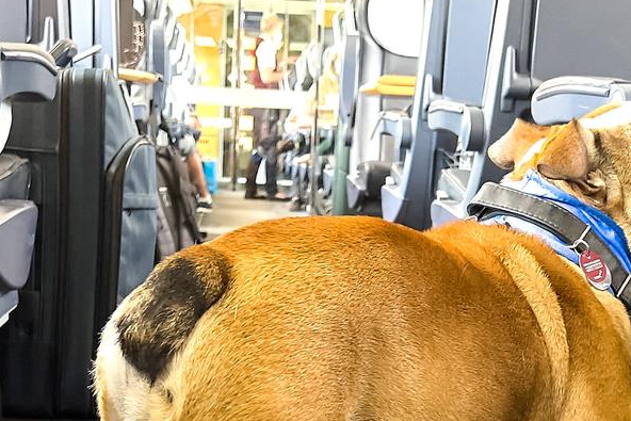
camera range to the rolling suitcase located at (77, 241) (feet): 5.4
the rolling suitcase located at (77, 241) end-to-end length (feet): 1.8
